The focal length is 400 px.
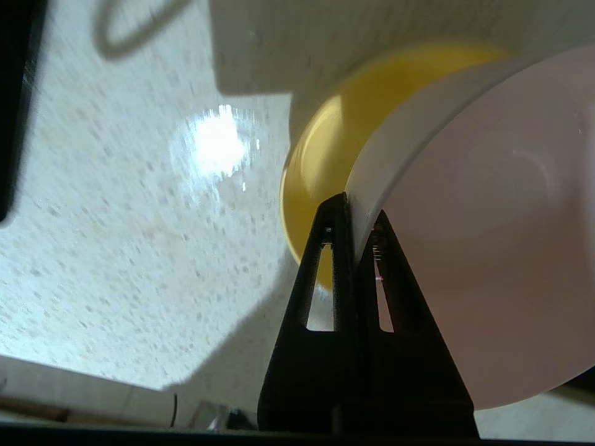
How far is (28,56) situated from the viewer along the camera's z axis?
0.170m

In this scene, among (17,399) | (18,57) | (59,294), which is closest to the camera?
(18,57)

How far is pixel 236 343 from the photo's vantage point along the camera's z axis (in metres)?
0.270

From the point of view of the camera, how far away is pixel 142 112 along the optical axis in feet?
0.624

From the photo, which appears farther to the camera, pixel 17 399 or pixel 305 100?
pixel 17 399

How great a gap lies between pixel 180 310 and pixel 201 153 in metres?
0.105

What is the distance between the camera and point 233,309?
0.255 meters

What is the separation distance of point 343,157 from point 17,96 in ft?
0.493

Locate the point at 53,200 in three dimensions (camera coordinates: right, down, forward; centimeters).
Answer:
(-12.5, -1.2, 20.8)

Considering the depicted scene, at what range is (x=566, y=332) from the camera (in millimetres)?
171

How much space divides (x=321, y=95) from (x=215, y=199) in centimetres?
7.7

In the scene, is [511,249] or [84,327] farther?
[84,327]

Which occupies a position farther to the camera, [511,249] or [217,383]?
[217,383]

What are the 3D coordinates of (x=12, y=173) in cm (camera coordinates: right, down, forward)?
(-13.6, -2.4, 19.4)

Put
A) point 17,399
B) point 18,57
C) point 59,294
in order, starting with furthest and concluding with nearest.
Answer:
point 17,399
point 59,294
point 18,57

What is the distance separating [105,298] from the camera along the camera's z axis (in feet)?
0.794

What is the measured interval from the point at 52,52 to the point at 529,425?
0.441m

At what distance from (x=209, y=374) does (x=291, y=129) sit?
185mm

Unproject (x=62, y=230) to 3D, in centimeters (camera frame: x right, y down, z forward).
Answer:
(-12.6, 0.4, 21.7)

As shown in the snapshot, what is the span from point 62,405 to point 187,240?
1697 mm

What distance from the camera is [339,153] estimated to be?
0.677 feet

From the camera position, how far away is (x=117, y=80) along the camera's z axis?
0.597 feet

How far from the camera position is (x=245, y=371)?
0.935 ft
